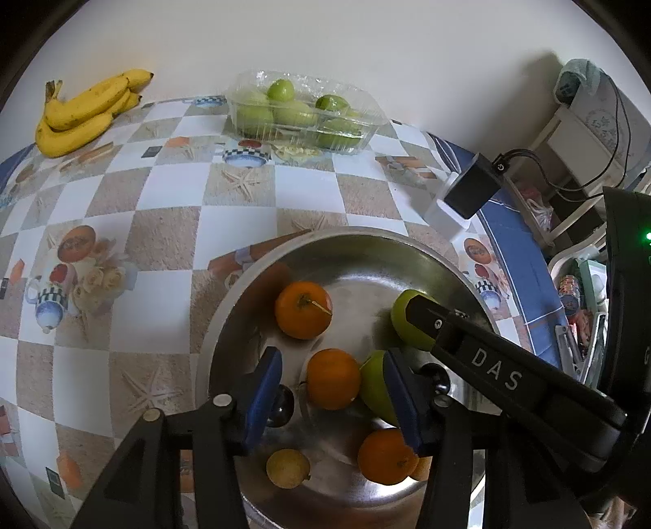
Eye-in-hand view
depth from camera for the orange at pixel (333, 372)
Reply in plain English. 0.14 meters, roughly.
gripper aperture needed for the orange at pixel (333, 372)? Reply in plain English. About 0.03 meters, judging by the image.
